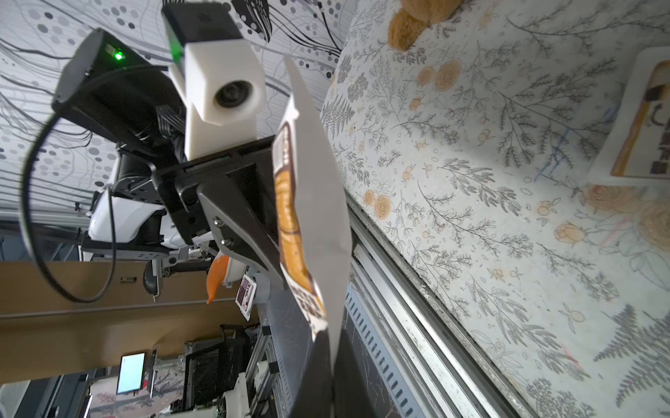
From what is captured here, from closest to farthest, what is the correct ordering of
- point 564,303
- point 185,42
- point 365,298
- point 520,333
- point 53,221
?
1. point 185,42
2. point 564,303
3. point 520,333
4. point 365,298
5. point 53,221

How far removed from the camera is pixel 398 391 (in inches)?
13.26

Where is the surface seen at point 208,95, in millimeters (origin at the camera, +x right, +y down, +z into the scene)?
(-61, -52, 115)

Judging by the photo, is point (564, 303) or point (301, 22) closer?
point (564, 303)

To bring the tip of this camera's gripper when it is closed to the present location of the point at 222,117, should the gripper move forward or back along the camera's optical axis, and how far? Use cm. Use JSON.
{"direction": "forward", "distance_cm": 3.7}

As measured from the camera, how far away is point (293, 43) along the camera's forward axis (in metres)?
0.602

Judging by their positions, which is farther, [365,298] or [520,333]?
[365,298]

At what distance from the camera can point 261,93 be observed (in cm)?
13.5

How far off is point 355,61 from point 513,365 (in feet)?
1.843

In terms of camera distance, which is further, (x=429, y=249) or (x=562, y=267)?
(x=429, y=249)

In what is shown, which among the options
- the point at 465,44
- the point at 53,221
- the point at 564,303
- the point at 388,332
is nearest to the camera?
the point at 564,303

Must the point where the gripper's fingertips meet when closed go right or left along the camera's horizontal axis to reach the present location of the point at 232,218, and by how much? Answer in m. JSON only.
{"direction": "left", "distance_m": 0.063}

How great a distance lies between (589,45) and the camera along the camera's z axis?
21.2cm

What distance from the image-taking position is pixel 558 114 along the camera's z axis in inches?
8.82

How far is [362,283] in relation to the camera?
0.425 metres

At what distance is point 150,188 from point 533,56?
427mm

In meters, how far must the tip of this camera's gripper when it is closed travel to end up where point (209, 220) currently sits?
0.123

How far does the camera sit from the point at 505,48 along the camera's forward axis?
269 mm

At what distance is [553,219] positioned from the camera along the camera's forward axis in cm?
21.9

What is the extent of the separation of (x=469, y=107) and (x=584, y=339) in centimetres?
24.7

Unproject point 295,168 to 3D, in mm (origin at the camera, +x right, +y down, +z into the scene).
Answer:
(-12, -13, 77)

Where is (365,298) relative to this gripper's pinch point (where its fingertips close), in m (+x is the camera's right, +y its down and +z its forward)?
(0.059, 0.096, 0.318)

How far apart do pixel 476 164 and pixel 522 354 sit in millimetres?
190

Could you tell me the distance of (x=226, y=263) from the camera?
0.889 metres

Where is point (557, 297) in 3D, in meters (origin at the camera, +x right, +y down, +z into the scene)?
(0.204, 0.074, 0.211)

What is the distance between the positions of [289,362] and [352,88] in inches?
26.52

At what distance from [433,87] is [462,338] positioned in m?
0.318
